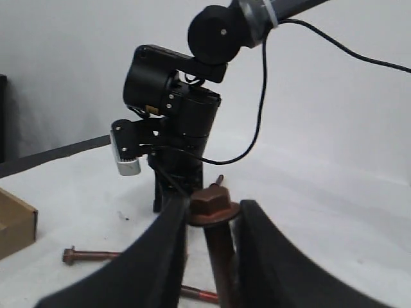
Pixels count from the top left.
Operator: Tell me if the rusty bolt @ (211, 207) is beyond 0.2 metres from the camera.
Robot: no
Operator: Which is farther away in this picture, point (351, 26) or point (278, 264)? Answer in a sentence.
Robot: The more distant is point (351, 26).
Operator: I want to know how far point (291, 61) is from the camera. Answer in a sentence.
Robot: It's 0.691 metres away.
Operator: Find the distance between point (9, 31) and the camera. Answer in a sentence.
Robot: The depth is 1.186 metres.
